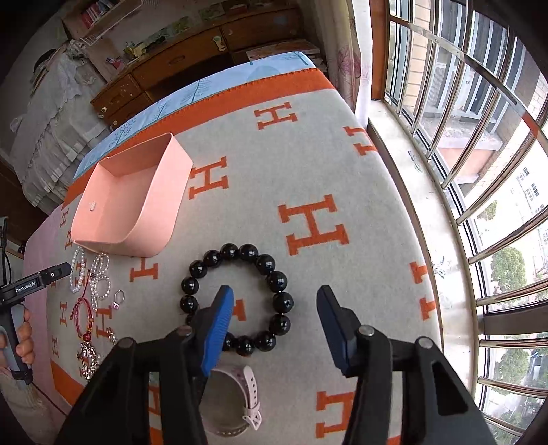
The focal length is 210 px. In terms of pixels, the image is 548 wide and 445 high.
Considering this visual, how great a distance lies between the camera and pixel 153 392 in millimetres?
136

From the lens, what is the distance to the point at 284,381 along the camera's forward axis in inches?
4.86

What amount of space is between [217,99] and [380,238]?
30.1cm

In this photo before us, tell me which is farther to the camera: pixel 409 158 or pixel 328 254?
pixel 409 158

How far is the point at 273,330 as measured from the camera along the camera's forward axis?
13.0 cm

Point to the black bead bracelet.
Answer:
(239, 297)

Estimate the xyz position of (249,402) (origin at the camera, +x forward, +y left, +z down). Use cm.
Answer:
(10.7, 1.7, 11.2)

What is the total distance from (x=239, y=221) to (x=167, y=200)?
3.01 inches

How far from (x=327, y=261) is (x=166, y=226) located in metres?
0.149

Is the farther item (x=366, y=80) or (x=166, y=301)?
(x=366, y=80)

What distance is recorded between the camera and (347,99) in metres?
0.526

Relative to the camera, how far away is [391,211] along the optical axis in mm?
149

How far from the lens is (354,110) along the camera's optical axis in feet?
1.809

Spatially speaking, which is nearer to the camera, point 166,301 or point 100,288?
point 166,301

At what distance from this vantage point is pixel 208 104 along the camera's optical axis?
270 mm

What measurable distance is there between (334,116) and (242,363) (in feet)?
0.832

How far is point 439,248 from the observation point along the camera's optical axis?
0.431m

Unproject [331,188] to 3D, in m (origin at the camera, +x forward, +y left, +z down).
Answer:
(0.168, -0.047, -0.040)
